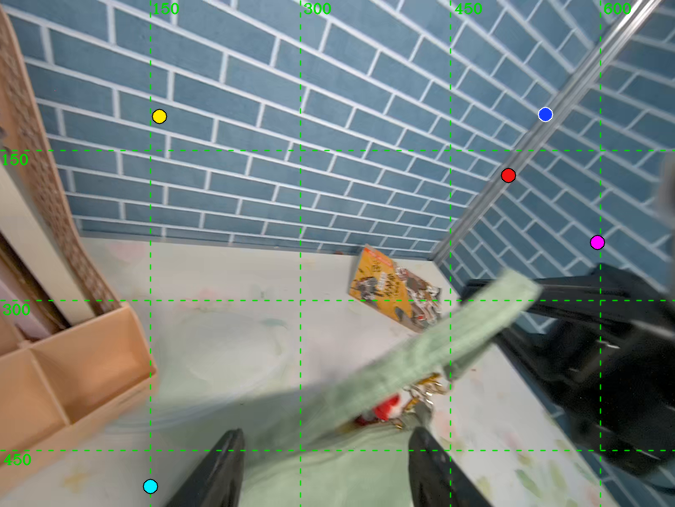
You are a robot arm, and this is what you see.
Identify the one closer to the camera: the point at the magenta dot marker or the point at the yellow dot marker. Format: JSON {"result": "point at the yellow dot marker"}
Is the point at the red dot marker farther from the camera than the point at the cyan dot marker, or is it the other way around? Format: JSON {"result": "point at the red dot marker"}
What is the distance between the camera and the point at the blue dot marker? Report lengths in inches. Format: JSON {"result_in": 27.4}
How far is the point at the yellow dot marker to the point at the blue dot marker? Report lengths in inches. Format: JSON {"result_in": 31.2}
